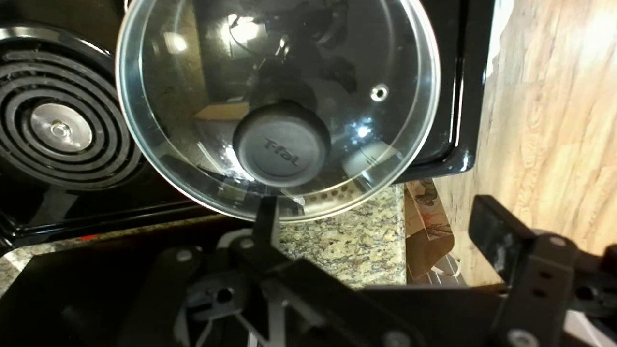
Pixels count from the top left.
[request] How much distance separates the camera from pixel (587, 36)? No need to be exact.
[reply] approximately 124 centimetres
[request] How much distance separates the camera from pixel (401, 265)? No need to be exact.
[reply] approximately 61 centimetres
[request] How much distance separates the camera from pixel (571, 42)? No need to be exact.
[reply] approximately 125 centimetres
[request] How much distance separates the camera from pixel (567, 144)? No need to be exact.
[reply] approximately 151 centimetres
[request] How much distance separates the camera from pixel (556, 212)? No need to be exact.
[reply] approximately 176 centimetres
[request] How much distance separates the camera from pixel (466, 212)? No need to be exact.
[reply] approximately 174 centimetres
